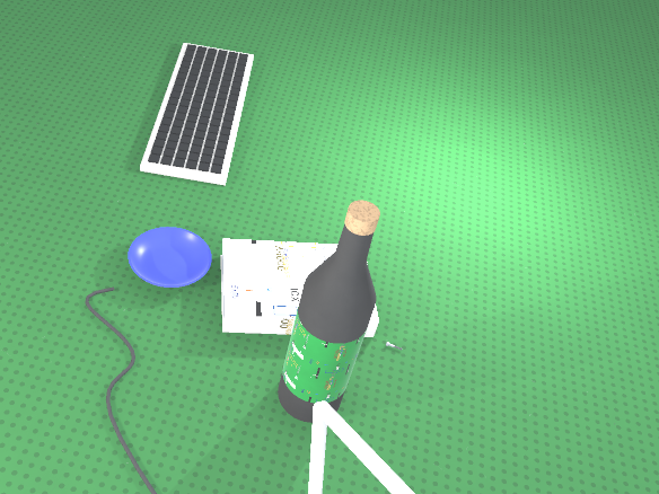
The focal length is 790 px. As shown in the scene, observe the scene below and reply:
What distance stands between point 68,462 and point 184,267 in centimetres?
31.0

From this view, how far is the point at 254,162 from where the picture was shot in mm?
1229

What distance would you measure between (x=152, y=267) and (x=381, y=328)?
312 millimetres

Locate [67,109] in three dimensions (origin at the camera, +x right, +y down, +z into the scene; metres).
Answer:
(-0.421, -0.220, 1.236)

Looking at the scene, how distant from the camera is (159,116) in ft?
4.08

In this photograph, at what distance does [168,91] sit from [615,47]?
977 mm

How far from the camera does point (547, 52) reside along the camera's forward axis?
164.8 cm

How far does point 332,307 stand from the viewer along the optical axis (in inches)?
30.85

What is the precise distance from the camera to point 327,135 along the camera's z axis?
1.31 meters

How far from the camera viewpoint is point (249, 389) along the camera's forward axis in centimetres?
93.3

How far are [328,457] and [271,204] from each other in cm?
41.6

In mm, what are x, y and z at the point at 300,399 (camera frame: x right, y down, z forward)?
(-33, 172, 891)

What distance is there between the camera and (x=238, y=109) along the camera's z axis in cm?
129.5

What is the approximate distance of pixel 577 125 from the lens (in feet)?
4.82

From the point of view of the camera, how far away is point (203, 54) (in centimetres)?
138.7

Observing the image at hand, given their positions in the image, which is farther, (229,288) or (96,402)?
(229,288)

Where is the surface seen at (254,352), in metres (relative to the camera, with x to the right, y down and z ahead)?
(-0.093, 0.130, 0.972)

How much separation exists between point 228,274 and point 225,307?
0.06 metres

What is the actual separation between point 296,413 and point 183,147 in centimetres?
48.5
